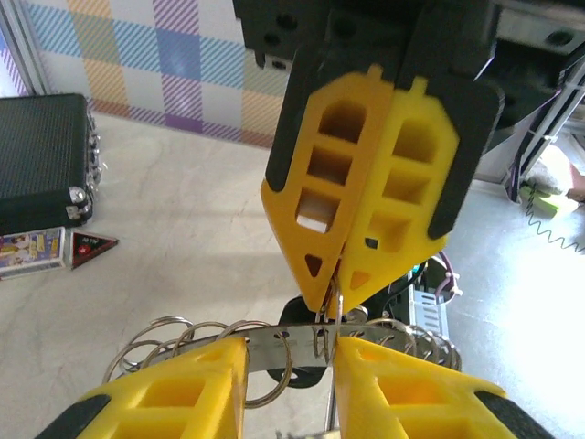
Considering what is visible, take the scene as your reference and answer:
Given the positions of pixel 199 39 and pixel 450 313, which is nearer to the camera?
pixel 450 313

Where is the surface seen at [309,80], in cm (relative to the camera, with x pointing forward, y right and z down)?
(8.9, 0.5, -3.5)

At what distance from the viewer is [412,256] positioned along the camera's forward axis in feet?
0.306

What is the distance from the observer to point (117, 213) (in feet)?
1.760

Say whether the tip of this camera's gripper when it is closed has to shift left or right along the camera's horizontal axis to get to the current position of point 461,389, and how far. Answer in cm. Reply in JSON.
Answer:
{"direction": "right", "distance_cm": 3.1}

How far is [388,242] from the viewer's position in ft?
0.320

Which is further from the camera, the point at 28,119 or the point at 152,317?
the point at 28,119

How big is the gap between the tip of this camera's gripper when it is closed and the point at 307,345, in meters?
0.013

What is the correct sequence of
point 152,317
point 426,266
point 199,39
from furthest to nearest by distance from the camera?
point 199,39 > point 426,266 > point 152,317

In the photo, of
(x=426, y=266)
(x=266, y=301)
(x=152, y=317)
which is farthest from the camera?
(x=426, y=266)

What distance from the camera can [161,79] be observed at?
74.8cm

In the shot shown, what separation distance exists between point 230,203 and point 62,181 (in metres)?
0.236

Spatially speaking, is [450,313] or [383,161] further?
[450,313]

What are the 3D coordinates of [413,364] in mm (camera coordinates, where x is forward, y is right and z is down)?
(74, 26, 30)

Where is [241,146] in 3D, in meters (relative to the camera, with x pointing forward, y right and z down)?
(0.707, -0.090, -0.145)

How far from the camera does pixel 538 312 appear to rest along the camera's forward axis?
49.2 centimetres

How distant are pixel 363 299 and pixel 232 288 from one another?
384 mm

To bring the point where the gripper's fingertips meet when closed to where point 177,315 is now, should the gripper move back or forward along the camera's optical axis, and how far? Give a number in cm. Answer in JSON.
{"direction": "forward", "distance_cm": 33.5}

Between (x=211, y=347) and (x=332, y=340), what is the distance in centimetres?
3.6

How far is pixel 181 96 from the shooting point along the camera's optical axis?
0.763 metres

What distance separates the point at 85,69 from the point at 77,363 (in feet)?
2.150

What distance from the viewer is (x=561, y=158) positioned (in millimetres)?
756

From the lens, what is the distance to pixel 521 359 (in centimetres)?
43.7

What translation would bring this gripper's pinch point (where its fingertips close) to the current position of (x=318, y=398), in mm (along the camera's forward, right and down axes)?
(283, 32, 152)

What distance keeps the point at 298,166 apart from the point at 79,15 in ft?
2.705

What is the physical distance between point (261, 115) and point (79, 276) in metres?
0.470

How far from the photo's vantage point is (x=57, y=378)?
36.1 cm
